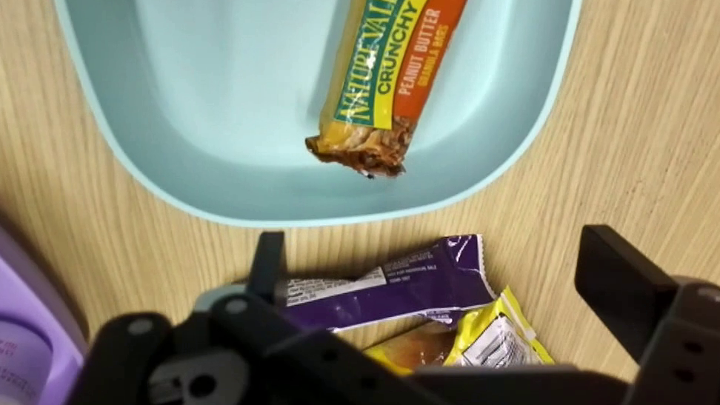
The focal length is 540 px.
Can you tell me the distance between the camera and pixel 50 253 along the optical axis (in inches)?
10.61

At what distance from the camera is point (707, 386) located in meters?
0.083

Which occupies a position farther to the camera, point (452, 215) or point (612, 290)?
point (452, 215)

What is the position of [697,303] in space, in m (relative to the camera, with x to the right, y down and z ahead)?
(0.067, 0.020, 0.112)

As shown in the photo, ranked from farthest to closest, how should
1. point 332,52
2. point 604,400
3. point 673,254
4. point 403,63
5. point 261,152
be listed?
1. point 673,254
2. point 261,152
3. point 332,52
4. point 403,63
5. point 604,400

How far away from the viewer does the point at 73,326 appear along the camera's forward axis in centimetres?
27.5

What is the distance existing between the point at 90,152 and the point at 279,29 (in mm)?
105

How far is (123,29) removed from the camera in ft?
0.675

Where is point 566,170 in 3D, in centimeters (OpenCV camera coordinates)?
(10.6, -1.7, 28.4)

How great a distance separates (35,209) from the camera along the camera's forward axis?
0.254 metres

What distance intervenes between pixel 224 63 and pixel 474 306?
171mm

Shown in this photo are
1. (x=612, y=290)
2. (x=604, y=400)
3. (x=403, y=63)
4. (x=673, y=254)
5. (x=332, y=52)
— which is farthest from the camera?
(x=673, y=254)

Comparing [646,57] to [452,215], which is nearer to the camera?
[646,57]

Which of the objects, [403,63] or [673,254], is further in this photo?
[673,254]

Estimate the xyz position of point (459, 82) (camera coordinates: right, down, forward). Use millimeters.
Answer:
(45, -54, 246)

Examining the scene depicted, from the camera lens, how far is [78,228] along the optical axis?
0.263 m

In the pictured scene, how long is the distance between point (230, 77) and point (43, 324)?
17.8cm

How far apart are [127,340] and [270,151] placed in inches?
6.35

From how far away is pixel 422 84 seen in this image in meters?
0.213

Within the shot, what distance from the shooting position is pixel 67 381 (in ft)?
1.007

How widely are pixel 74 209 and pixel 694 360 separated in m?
0.256

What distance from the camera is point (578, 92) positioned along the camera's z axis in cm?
26.0

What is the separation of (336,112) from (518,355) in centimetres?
17.1
